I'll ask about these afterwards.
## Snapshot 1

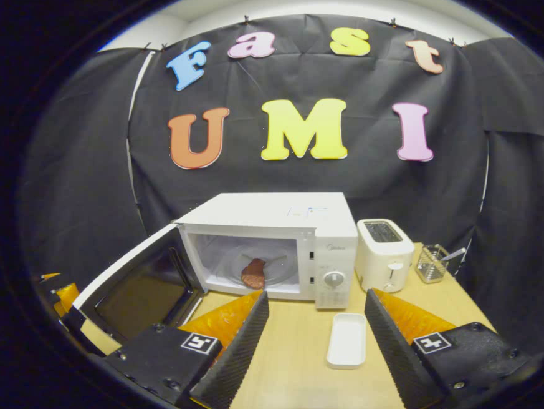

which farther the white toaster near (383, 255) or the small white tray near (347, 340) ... the white toaster
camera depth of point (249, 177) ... 0.859 m
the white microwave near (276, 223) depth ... 0.404 m
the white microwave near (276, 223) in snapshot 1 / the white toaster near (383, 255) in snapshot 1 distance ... 0.267 m
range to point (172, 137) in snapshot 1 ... 0.851 m
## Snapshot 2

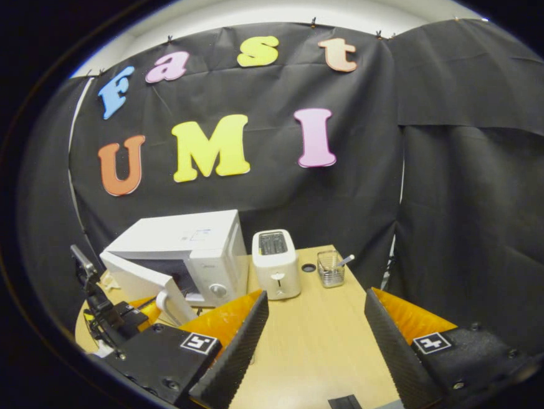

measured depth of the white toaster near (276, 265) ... 0.505 m
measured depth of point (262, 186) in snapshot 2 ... 0.869 m
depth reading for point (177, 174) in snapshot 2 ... 0.846 m
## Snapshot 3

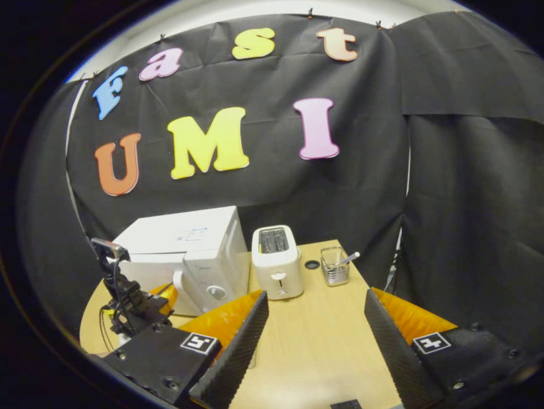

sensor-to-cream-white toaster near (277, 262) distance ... 0.480 m
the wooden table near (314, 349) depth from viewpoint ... 0.335 m
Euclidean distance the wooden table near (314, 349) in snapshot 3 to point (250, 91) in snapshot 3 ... 1.039 m
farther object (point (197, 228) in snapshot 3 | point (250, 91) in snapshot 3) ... point (250, 91) in snapshot 3
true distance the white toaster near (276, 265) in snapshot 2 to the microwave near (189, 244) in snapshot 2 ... 0.238 m
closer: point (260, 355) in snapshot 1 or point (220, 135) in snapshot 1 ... point (260, 355) in snapshot 1
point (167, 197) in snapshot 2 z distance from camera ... 0.860 m
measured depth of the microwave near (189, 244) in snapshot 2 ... 0.464 m
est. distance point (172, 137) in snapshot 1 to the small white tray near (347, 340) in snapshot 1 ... 1.108 m
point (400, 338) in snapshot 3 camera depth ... 0.058 m
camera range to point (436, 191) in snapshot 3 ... 0.596 m
